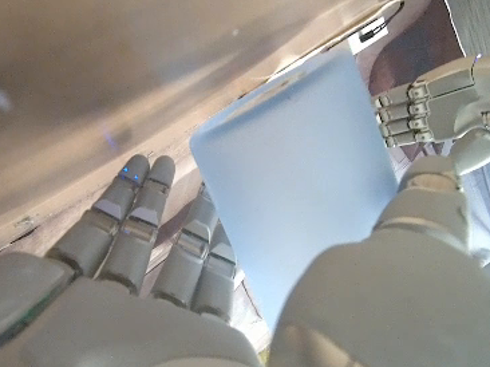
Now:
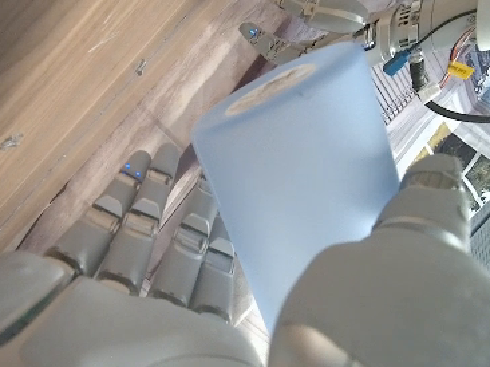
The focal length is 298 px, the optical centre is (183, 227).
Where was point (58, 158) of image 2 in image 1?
[45, 215]
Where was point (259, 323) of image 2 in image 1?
out of view
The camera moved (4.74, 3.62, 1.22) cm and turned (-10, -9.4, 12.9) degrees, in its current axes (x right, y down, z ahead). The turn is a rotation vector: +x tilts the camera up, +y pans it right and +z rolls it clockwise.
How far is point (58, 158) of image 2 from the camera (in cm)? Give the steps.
Same point in image 1: (45, 215)
Lens distortion: small, but non-square pixels can throw off triangulation
Depth by eye: about 41.6 cm
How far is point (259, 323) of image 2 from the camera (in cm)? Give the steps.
Same point in image 1: out of view, so can't triangulate
Depth by eye: about 81.4 cm
